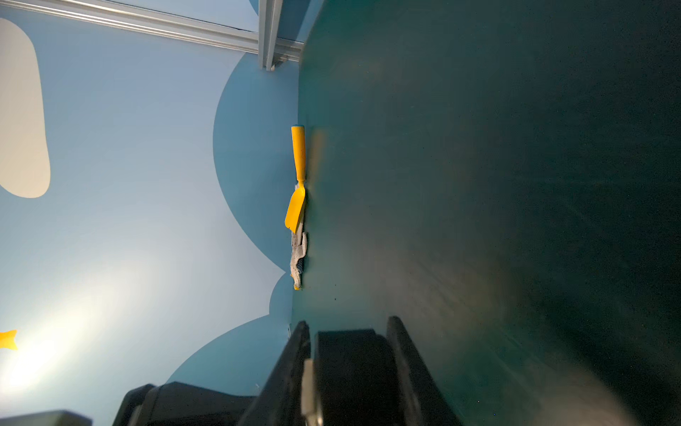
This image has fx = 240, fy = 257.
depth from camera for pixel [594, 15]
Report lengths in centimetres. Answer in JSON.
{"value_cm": 7.0}
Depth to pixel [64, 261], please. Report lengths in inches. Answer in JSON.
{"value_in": 21.1}
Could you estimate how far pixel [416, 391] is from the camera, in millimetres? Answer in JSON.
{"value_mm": 61}
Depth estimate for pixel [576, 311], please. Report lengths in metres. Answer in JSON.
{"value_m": 0.074}
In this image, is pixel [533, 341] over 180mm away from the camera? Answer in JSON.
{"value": false}
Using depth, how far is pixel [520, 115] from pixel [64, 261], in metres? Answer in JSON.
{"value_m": 0.838}
